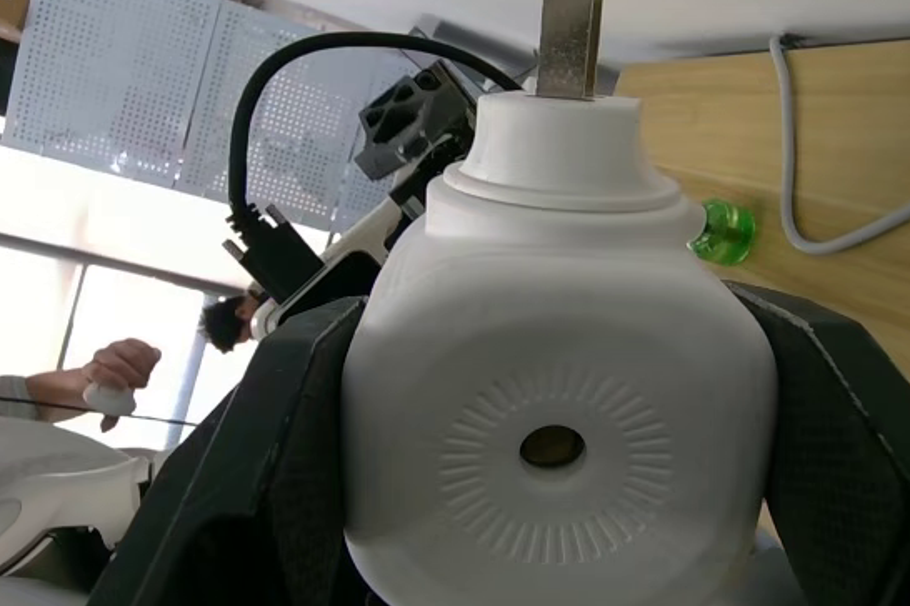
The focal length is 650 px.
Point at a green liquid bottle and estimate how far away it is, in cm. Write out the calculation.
Pixel: (727, 238)
Opposite edges: (715, 262), (734, 205)
Apparent span = sqrt((734 - 715)**2 + (262 - 205)**2) = 60 px
True span ~ 4.4 cm
Depth = focal length * true span / apparent span = 650 * 4.4 / 60 = 47.7 cm
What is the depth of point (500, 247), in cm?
8.1
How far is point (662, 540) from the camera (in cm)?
8.5
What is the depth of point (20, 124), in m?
1.342
